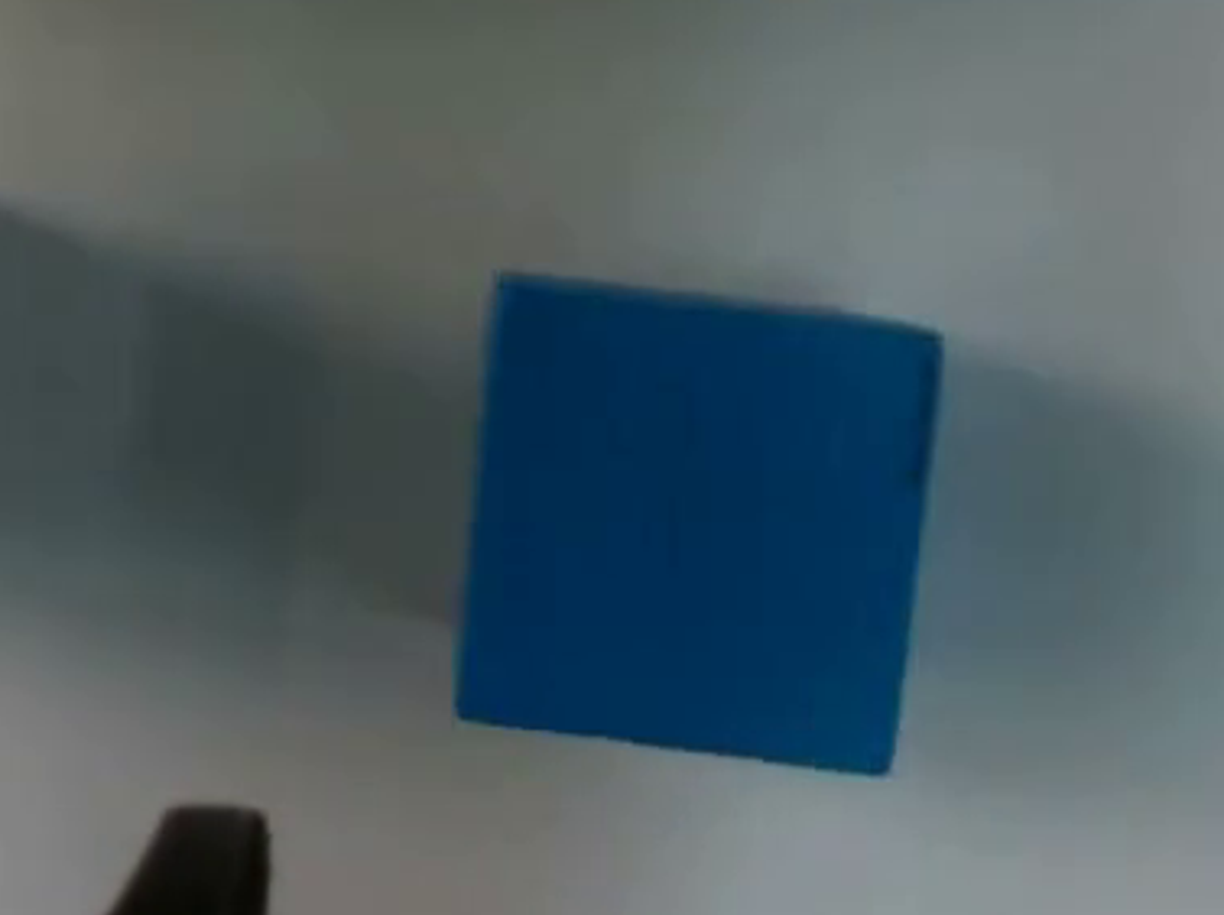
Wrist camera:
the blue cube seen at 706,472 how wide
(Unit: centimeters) Approximately 4.8 centimeters.
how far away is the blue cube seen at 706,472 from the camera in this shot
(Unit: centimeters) Approximately 21.8 centimeters.
